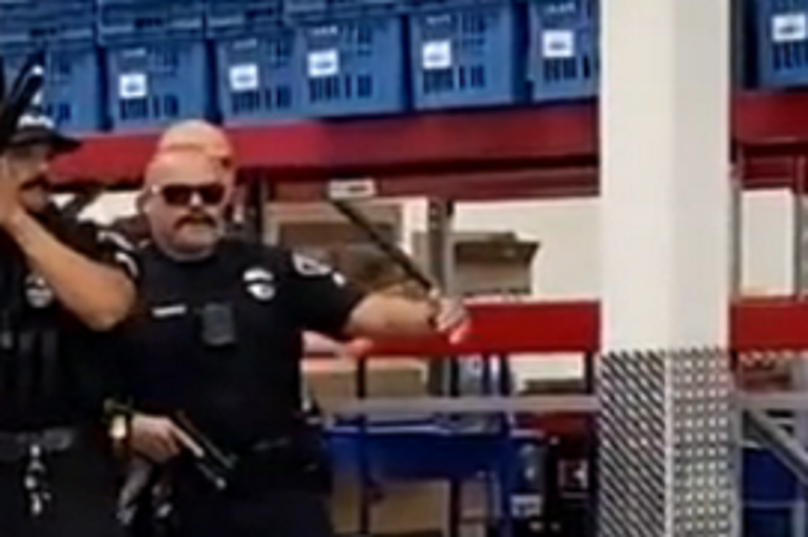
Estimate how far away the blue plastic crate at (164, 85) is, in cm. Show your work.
Endpoints: (106, 83), (209, 83)
True size ≈ 29.2 cm
Size in the image = 209 − 106 = 103 px
Focal length ≈ 3270 px
Depth = focal length × true size / size in the image = 3270 × 29.2 / 103 = 927.0 cm
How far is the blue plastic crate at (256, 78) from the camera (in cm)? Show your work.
Endpoints: (256, 33), (256, 121)
True size ≈ 24.3 cm
Size in the image = 121 − 33 = 88 px
Depth = focal length × true size / size in the image = 3270 × 24.3 / 88 = 903.0 cm
